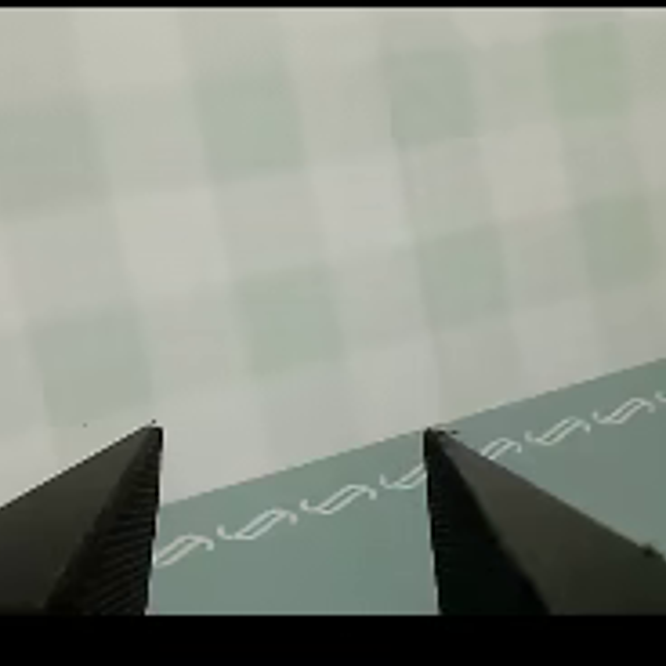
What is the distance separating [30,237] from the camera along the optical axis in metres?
0.306

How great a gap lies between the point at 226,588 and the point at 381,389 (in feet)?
0.326

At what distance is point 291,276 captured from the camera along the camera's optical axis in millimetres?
340

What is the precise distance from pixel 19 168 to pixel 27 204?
1.3 centimetres

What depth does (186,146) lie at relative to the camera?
324 mm

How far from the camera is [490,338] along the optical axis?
1.217 feet

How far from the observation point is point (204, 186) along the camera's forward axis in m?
0.327

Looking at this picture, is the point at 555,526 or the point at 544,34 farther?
the point at 544,34

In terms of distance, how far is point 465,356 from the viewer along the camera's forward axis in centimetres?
36.7

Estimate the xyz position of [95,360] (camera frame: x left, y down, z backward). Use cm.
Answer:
(8.7, 1.0, -31.6)

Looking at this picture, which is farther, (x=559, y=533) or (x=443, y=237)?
(x=443, y=237)

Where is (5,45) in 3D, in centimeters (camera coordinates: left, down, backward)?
(11.5, -10.2, -30.2)

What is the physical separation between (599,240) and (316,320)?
0.136 metres

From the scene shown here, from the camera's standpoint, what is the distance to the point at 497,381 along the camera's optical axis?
1.223 feet

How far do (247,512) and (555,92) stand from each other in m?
0.221

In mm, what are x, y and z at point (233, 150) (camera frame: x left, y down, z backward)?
(38, -70, -331)

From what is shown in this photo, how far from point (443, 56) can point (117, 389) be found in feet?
0.619

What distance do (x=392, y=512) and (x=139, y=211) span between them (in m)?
0.157

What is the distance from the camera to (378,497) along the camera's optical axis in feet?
1.168

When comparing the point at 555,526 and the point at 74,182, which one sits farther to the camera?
the point at 74,182

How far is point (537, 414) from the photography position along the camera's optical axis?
38.0 cm
